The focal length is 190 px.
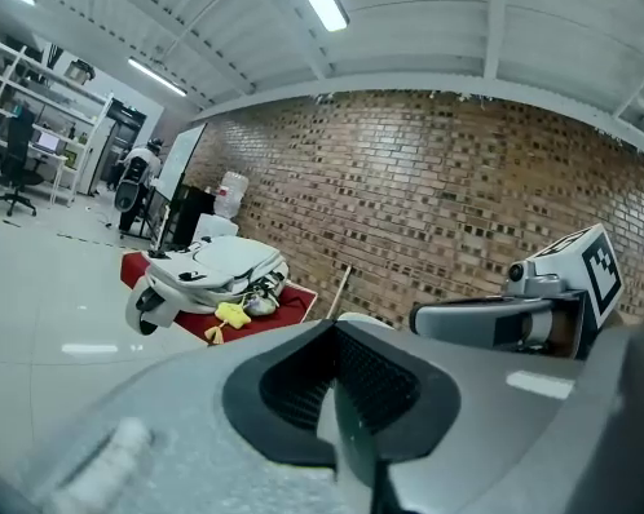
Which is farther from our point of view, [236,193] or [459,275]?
[236,193]

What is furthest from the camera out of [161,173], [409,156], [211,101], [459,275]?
[211,101]

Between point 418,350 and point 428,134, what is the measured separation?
5.135ft

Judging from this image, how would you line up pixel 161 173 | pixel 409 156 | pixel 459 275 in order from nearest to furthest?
pixel 459 275 → pixel 409 156 → pixel 161 173

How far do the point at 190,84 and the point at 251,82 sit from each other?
5.279 feet

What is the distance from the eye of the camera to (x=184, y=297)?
41.1 cm

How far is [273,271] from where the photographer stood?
69.1 centimetres

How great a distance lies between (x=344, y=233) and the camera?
4.565 ft

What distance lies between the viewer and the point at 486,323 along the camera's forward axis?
10.7 cm

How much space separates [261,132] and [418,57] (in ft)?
6.033

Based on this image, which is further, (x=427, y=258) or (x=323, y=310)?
(x=323, y=310)

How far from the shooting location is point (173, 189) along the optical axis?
1.611 m

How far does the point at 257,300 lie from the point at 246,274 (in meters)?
0.114

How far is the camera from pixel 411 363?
66mm

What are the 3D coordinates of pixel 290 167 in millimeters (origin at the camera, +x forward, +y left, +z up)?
(1683, 303, 831)

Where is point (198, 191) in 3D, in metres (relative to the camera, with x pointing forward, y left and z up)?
(1.874, 1.368, 0.679)

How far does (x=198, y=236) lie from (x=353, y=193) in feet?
4.738

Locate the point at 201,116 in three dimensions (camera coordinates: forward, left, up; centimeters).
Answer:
(299.2, 251.3, 274.6)

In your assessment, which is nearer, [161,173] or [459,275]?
[459,275]

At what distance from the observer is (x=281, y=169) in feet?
5.694

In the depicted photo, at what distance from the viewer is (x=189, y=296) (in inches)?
16.43

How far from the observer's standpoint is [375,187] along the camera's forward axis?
4.255ft

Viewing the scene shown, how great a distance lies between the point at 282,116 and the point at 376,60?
46.63 inches
